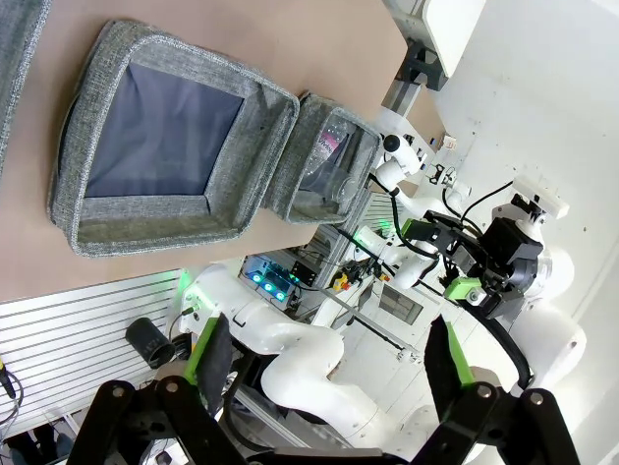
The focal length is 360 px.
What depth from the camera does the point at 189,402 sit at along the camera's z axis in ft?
0.30

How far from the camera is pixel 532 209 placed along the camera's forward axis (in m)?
0.37

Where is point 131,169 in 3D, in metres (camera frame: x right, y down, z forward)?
(-0.211, -0.075, 0.383)

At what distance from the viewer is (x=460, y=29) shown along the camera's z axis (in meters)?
1.09

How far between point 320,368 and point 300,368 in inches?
1.93

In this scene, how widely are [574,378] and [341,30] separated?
2.86 meters

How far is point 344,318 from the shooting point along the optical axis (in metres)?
2.60

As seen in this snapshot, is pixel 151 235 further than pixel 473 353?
No

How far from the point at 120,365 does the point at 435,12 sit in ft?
4.18

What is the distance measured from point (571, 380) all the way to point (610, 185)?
1.87 meters

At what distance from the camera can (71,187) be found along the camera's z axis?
27.3cm

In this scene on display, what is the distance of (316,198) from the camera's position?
0.83 m

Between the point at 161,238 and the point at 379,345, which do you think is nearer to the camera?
the point at 161,238

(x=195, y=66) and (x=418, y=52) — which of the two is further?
(x=418, y=52)

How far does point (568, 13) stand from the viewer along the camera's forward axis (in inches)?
82.87

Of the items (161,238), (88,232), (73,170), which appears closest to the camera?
(73,170)

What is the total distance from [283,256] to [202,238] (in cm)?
156.0

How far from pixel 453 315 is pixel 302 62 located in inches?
122.98

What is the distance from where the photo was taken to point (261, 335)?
2.589 ft

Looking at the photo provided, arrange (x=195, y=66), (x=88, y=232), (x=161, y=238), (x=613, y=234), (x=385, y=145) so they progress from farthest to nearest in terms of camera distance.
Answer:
(x=613, y=234) > (x=385, y=145) > (x=161, y=238) > (x=195, y=66) > (x=88, y=232)

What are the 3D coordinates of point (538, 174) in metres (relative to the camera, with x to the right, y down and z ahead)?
(2.183, -0.560, 2.897)

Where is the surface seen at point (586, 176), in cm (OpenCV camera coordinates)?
(262.2, -54.3, 264.8)

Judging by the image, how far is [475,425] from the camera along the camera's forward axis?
3.18 inches
